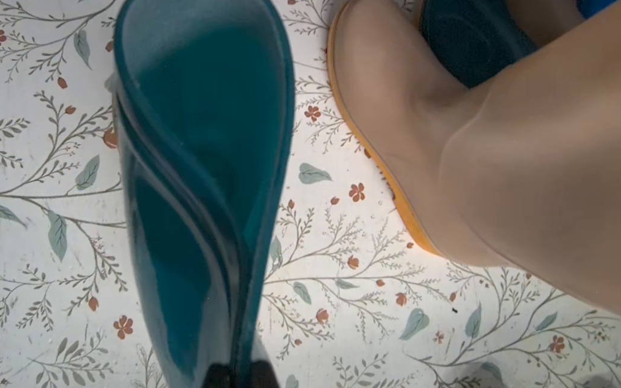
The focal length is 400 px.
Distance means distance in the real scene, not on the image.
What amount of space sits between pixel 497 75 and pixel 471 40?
0.135 m

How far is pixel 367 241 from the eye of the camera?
39.5 cm

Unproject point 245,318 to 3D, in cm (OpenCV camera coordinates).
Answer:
(-1.5, 2.5, 8.7)

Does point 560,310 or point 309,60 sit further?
point 560,310

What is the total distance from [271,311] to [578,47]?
276mm

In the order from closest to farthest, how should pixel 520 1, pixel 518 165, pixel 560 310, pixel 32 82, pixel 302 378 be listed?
1. pixel 518 165
2. pixel 32 82
3. pixel 302 378
4. pixel 520 1
5. pixel 560 310

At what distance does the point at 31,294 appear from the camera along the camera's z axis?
0.301 meters

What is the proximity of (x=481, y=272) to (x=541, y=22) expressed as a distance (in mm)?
225

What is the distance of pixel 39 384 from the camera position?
0.998 ft

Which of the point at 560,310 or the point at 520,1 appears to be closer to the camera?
the point at 520,1

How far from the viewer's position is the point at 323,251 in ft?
1.250

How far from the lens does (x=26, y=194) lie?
298mm

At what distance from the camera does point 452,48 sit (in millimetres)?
385

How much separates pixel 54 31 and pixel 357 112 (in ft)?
0.898

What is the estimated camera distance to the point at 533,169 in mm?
254

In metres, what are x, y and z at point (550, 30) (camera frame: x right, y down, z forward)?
(0.213, -0.141, 0.401)

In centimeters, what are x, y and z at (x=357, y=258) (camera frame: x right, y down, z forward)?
(3.9, 5.4, 39.2)

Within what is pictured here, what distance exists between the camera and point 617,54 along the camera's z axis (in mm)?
185

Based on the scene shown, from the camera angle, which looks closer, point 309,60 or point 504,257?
point 504,257

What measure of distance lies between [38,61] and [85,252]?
6.25 inches

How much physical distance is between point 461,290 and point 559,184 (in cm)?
20.2

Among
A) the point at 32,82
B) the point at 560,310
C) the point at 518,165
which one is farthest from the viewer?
the point at 560,310

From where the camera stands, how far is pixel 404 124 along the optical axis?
0.345 meters
